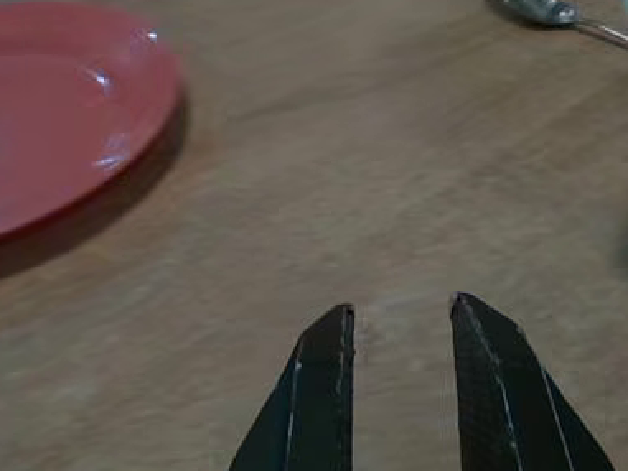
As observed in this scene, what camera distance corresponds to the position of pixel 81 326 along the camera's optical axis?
249 mm

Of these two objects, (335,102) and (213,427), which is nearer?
(213,427)

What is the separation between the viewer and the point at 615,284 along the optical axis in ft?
0.817

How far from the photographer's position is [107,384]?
0.755 feet

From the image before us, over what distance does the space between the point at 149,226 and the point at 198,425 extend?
0.100 meters

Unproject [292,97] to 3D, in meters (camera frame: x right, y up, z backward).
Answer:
(-0.010, 0.071, -0.353)

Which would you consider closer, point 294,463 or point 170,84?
point 294,463

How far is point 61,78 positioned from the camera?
36.8 cm

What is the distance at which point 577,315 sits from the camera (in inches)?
9.43

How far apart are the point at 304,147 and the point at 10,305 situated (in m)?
0.141

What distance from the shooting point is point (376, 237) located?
0.274 meters

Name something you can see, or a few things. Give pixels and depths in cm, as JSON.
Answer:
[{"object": "metal spoon", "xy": [548, 0], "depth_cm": 39.4}]

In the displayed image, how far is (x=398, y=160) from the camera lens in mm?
309

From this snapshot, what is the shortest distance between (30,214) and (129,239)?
3.8 centimetres

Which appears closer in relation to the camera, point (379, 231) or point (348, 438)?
point (348, 438)

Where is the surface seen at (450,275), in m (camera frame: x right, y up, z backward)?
(0.052, -0.015, -0.256)

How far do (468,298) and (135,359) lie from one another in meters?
0.163

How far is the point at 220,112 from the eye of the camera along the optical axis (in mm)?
346
